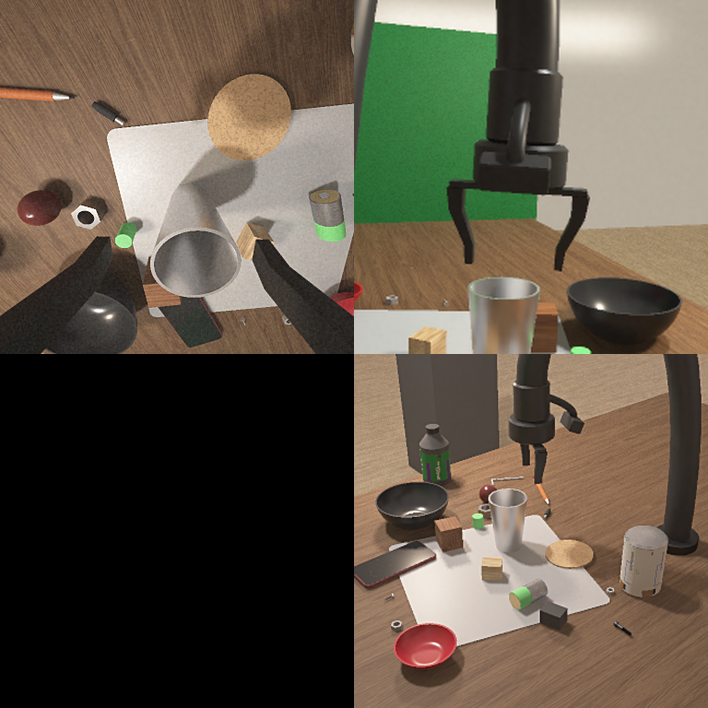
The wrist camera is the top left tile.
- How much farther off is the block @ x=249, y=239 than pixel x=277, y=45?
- Approximately 5.6 cm
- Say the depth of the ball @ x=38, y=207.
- Approximately 22.3 cm
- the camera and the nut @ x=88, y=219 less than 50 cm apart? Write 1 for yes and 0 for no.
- 1
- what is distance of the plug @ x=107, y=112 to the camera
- Approximately 21.1 cm
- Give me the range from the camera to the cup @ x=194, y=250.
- Approximately 21.0 cm
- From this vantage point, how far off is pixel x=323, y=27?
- Approximately 18.5 cm
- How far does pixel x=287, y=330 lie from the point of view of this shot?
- Approximately 35.6 cm
